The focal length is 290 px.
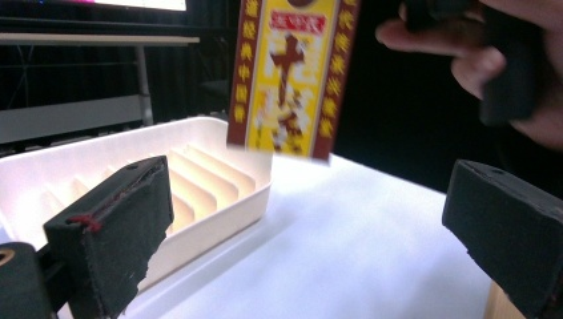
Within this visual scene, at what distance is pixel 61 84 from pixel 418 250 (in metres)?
1.946

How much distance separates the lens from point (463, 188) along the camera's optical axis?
3.28 inches

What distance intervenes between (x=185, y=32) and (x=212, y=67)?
0.675 m

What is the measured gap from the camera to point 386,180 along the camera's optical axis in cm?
47.0

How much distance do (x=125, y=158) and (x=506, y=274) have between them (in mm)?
346

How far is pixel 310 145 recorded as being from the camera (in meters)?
0.157

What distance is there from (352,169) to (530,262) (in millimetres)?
438

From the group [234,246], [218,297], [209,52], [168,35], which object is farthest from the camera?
[209,52]

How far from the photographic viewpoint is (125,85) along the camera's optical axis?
185.3cm

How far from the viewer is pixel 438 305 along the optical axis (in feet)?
0.848

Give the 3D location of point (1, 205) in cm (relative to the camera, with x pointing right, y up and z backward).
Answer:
(-23.5, -3.9, -24.0)

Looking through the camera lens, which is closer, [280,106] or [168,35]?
[280,106]

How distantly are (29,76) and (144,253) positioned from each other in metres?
1.942

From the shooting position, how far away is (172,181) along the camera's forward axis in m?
0.315

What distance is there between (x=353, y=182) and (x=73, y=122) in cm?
164.1

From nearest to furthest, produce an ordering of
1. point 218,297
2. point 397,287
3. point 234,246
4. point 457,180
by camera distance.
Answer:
point 457,180
point 218,297
point 397,287
point 234,246

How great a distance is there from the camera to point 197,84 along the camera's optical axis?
2447 millimetres

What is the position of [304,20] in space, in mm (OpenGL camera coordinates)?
(11, 69, -143)

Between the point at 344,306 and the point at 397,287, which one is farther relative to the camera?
the point at 397,287

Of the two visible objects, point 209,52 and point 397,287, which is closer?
point 397,287

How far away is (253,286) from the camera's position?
0.261 m

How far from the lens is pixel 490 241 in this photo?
2.91 inches

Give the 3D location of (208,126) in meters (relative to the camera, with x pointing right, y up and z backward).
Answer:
(-0.099, 0.044, -0.392)
